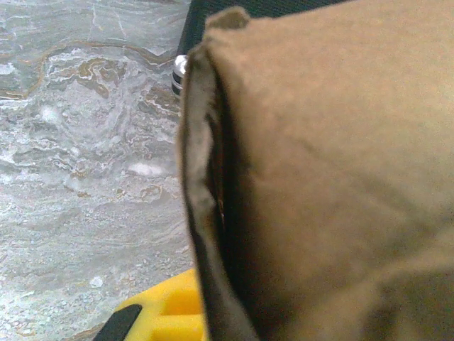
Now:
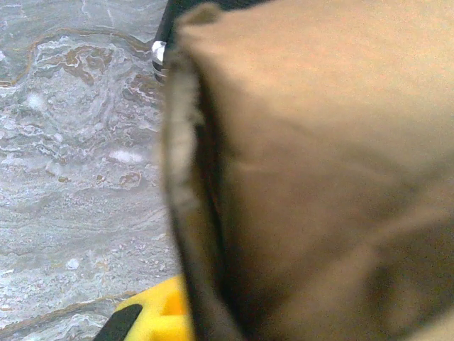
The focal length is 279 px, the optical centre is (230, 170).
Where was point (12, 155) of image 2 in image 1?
[27, 170]
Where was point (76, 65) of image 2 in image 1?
[89, 78]
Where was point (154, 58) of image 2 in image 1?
[177, 71]
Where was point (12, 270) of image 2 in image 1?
[32, 292]
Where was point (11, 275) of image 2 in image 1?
[32, 298]
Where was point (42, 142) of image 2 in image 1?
[58, 156]
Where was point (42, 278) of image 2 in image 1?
[65, 299]
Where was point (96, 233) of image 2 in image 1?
[119, 248]
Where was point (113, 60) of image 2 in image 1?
[127, 72]
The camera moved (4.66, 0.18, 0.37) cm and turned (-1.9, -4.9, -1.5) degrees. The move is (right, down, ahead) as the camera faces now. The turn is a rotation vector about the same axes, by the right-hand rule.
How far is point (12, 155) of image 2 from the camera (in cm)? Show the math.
In image 1: (27, 170)
Lens distortion: small
Corrected for the turn = (27, 170) rotated by (1.9, 4.9, 1.5) degrees = (61, 156)
Disparity in x = 61 - 12 = 49 px
Pixels from centre = 61 - 230 = -169 px
Depth = (focal length × move right - pixels from centre × move ahead) / disparity = (279 × 4.66 - (-169) × 0.37) / 49 = (1300.14 - (-62.53)) / 49 = 1362.67 / 49 = 27.8 cm
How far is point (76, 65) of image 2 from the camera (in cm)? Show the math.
In image 1: (89, 78)
Lens distortion: small
Corrected for the turn = (89, 78) rotated by (1.9, 4.9, 1.5) degrees = (119, 68)
Disparity in x = 119 - 76 = 43 px
Pixels from centre = 119 - 230 = -111 px
Depth = (focal length × move right - pixels from centre × move ahead) / disparity = (279 × 4.66 - (-111) × 0.37) / 43 = (1300.14 - (-41.07)) / 43 = 1341.21 / 43 = 31.2 cm
